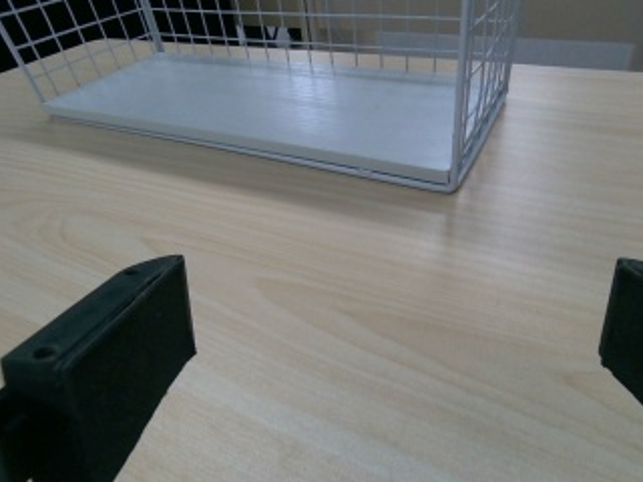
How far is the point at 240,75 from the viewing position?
1.453 ft

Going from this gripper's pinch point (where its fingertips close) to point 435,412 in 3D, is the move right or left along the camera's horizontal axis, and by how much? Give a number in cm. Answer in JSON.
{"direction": "right", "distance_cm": 2.6}

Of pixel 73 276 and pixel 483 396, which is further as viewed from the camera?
pixel 73 276

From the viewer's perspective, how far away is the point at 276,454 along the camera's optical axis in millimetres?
159

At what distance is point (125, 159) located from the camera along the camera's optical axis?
13.90 inches

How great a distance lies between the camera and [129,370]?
0.07 m

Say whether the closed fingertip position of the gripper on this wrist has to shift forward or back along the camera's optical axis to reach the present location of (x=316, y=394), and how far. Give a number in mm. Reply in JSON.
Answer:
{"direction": "forward", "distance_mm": 63}

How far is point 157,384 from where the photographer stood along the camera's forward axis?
0.08 metres

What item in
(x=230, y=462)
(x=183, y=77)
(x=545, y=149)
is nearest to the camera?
(x=230, y=462)

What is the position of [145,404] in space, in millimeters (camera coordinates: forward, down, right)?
(78, 28, -30)

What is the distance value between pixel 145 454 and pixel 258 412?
1.68 inches

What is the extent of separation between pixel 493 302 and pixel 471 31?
0.435ft

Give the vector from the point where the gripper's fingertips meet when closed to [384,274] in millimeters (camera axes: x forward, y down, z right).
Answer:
(108, 10, 15)

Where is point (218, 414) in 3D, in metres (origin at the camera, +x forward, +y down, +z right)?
(0.174, 0.068, -0.040)

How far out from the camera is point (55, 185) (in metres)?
0.33

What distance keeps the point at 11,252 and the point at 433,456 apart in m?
0.27

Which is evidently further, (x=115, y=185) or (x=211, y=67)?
(x=211, y=67)

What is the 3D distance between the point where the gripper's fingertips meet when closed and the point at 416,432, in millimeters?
80

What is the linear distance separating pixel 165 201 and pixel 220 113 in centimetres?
11.6

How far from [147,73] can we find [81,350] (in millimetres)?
479

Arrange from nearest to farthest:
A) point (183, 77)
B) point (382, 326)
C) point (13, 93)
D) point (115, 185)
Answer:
point (382, 326), point (115, 185), point (183, 77), point (13, 93)

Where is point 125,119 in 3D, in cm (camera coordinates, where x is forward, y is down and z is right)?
(37.7, -10.2, -16.3)

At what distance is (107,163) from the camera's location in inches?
13.80

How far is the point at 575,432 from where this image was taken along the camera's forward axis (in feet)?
0.48

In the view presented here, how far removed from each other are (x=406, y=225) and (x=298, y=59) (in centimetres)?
32.2

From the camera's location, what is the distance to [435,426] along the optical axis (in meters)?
0.16

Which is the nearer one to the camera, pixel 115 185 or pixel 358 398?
pixel 358 398
